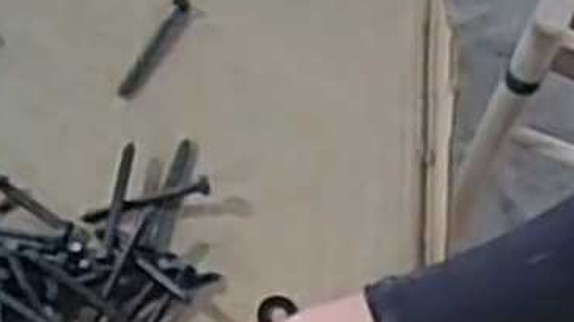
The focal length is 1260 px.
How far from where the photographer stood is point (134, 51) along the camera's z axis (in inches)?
25.17

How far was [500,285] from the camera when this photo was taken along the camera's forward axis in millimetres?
394

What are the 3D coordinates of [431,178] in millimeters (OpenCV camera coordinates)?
(70, 8, 613)

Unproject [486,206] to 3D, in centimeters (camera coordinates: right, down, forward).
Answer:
(23.7, 5.4, 150.8)

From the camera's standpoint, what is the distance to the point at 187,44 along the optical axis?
0.637 m

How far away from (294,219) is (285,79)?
0.075m

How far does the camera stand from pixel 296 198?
60.6 centimetres

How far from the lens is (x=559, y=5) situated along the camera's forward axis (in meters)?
1.102

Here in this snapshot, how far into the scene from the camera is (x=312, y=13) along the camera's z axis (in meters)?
0.651

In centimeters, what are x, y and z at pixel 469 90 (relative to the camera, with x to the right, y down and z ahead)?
(22.6, -8.8, 157.9)

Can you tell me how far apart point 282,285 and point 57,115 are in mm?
143

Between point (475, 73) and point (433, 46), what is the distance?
945mm

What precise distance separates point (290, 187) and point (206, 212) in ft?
0.139

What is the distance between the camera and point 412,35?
0.641 meters

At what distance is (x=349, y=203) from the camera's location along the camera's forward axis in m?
0.605

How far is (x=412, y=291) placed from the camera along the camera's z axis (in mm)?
404

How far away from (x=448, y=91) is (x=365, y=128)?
4.5cm

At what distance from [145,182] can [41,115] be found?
0.218 feet
